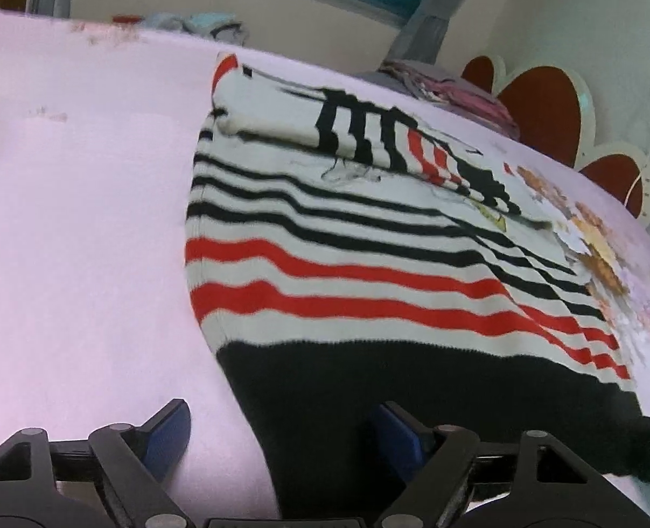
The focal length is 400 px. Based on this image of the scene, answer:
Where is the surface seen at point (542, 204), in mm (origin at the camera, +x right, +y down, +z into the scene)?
(366, -109, 605)

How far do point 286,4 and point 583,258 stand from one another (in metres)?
1.866

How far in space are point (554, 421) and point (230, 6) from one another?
208.4 cm

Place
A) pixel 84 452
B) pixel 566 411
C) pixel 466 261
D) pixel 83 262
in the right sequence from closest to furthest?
pixel 84 452 → pixel 83 262 → pixel 566 411 → pixel 466 261

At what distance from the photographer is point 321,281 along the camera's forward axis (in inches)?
9.18

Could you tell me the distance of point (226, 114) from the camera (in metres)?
0.342

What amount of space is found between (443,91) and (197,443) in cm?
140.3

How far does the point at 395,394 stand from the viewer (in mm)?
186

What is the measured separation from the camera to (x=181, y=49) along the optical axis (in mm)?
525

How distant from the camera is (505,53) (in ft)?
5.976

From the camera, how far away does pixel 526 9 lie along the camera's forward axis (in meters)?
1.674

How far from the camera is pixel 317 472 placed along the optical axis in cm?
14.0

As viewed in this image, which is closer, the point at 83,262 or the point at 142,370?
the point at 142,370

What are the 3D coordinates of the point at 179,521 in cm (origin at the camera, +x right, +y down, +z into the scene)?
(-2.4, 4.3, 5.5)

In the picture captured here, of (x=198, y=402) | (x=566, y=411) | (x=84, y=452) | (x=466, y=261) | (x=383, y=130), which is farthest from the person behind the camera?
(x=383, y=130)

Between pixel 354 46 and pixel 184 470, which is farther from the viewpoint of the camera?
pixel 354 46

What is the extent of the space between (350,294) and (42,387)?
0.168 metres

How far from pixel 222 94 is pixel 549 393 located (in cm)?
39.4

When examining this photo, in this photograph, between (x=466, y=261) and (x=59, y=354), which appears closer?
(x=59, y=354)

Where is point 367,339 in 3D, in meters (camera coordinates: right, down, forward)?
(0.023, 0.039, 0.208)

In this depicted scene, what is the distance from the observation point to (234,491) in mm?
124

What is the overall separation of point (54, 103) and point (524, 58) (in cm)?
211.0

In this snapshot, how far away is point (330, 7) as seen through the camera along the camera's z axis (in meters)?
1.780
